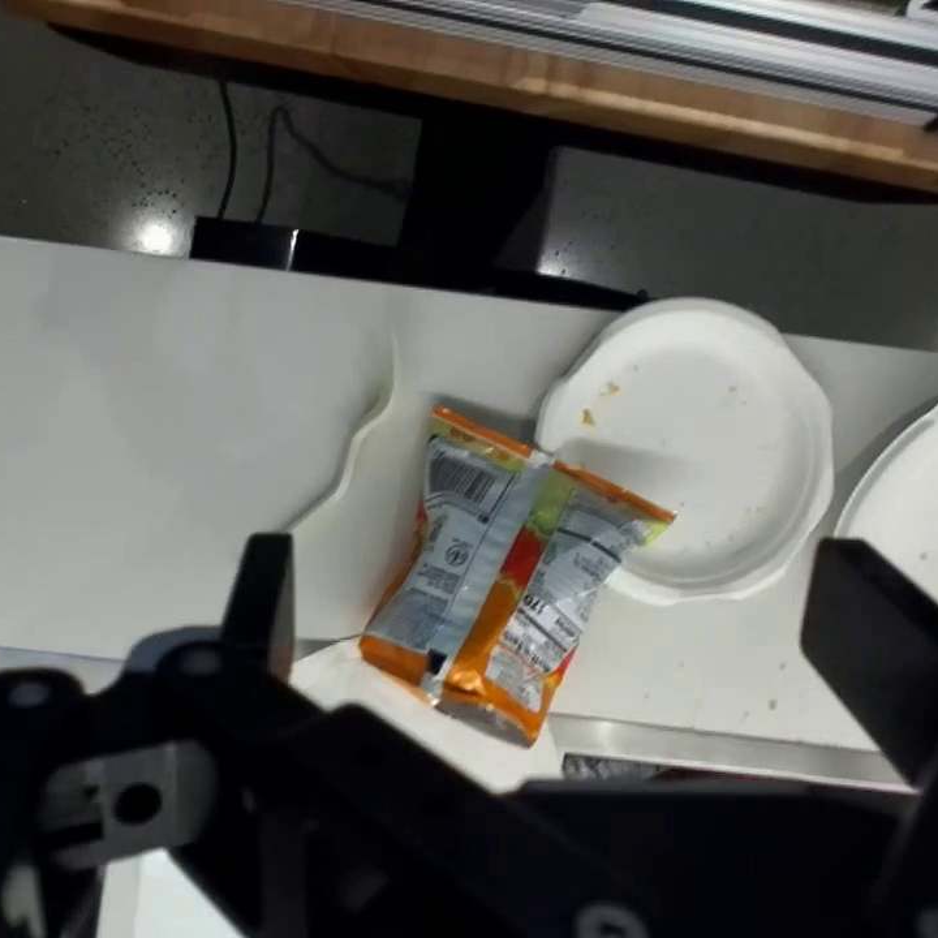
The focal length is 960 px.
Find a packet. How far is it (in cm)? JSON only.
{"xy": [532, 529], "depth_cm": 42.7}
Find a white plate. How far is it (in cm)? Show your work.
Pixel: (688, 408)
Opposite edges: (627, 314), (766, 585)
Apparent size = sqrt((766 - 627)^2 + (585 - 314)^2) = 305 px
Physical size: about 14.9 cm
Depth = focal length * physical size / apparent size = 960 * 14.9 / 305 = 46.9 cm
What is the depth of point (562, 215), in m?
1.337
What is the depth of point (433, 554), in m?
0.424
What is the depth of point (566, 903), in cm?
7.1
